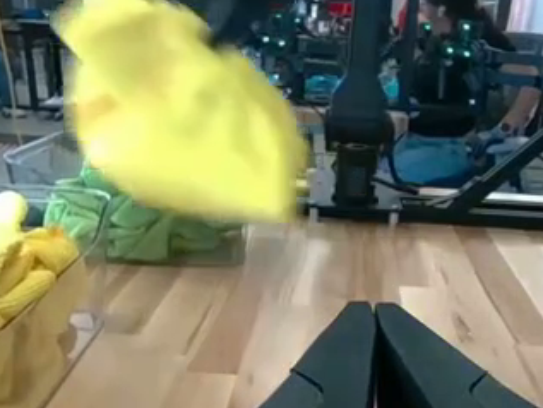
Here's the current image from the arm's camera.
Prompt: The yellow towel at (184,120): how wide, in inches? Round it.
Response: 5 in wide.

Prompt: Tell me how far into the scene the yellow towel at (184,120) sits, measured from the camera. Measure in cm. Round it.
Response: Roughly 37 cm.

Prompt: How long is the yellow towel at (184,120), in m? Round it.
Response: 0.20 m.

